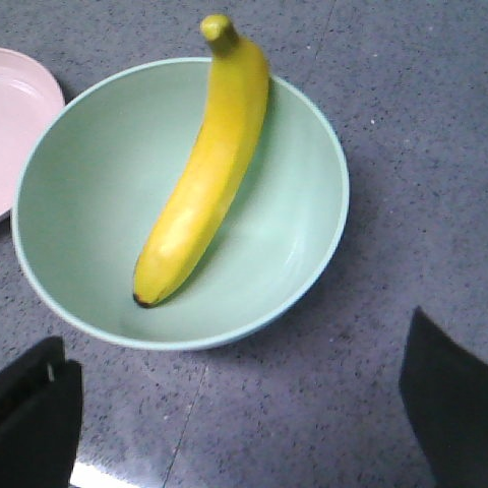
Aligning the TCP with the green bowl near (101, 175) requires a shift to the left.
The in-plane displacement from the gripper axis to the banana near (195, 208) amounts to 25 mm left and 29 mm down.
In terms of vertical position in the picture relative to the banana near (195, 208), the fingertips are further down.
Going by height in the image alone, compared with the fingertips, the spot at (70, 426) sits lower.
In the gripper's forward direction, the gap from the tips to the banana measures 211 mm.
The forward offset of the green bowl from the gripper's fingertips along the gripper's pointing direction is 248 mm.
